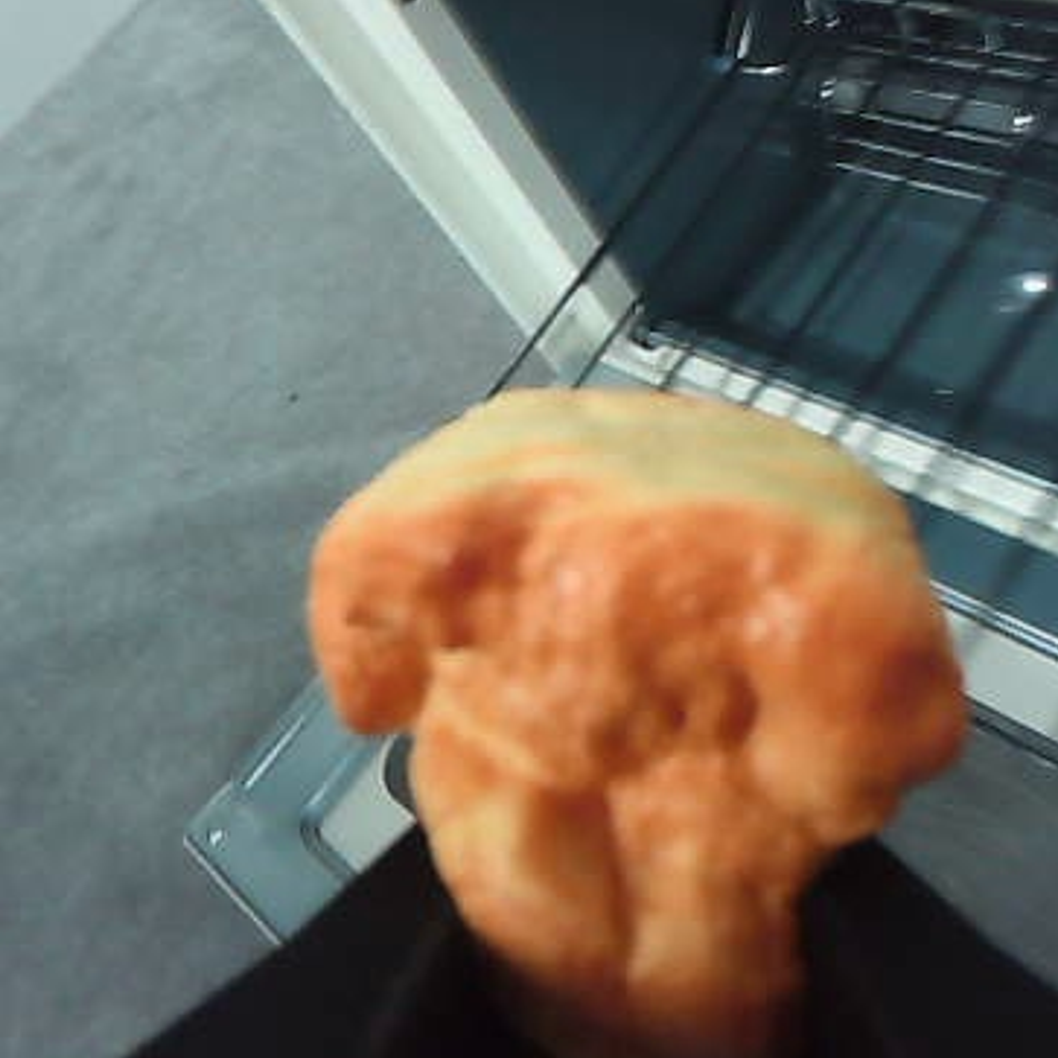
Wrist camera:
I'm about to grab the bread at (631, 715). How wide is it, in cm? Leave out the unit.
3.8
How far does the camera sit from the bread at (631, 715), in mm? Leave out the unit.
83
